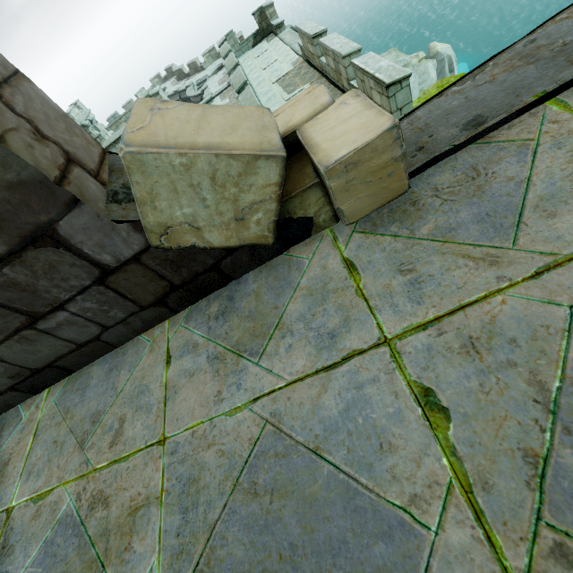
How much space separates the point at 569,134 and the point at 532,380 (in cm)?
112

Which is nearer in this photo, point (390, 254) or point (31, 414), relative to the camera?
point (390, 254)

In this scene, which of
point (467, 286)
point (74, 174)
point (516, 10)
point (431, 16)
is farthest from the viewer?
point (431, 16)

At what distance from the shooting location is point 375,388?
1107 millimetres

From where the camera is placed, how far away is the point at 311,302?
1.45m

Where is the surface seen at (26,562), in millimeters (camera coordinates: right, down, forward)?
(-1334, 1417, 1470)

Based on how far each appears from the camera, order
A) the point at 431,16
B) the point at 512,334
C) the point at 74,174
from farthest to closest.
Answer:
the point at 431,16 > the point at 74,174 > the point at 512,334

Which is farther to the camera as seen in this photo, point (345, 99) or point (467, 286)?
point (345, 99)

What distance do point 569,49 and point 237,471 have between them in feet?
8.60

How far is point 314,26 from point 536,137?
44.9 ft

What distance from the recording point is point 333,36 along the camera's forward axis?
984 cm

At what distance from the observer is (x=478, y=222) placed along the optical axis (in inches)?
49.1

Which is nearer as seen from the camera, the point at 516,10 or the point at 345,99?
the point at 345,99

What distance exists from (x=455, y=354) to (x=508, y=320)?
0.71 feet

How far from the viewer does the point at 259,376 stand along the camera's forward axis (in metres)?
1.38

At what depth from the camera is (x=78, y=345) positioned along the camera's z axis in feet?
6.29

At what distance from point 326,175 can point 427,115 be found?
1.08 meters

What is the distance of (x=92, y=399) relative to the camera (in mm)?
1879

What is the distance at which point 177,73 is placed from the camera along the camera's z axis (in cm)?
4353

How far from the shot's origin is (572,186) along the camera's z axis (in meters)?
1.14

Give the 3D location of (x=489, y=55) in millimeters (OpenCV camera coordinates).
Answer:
(31962, -36478, 45156)

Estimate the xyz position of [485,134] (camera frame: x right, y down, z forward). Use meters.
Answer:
(1.01, -0.77, 1.46)

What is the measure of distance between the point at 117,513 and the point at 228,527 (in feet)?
2.15
